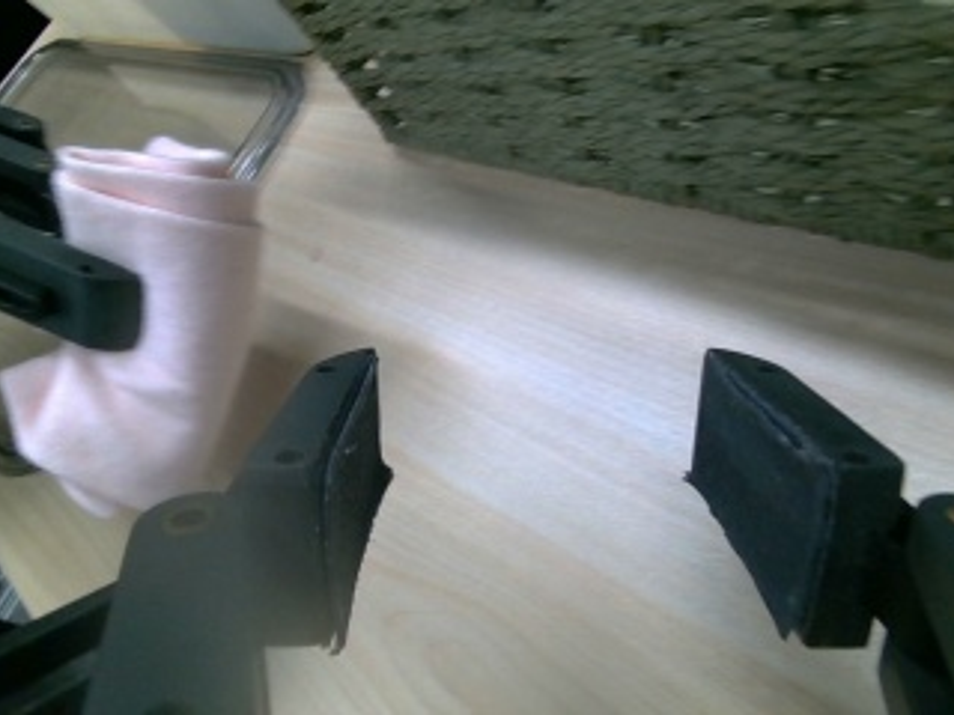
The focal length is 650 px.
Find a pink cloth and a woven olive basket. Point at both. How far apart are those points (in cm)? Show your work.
Pink cloth: pixel (117, 412), depth ≈ 16.0 cm
Woven olive basket: pixel (898, 126), depth ≈ 11.2 cm
Difference across the image ≈ 17.2 cm
Depth difference = 16.0 − 11.2 = 4.8 cm
Straight-line distance = √(difference across the image² + depth difference²) = √(17.2² + 4.8²) = 17.9 cm
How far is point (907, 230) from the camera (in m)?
0.131
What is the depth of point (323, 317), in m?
0.210
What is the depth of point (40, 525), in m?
0.229
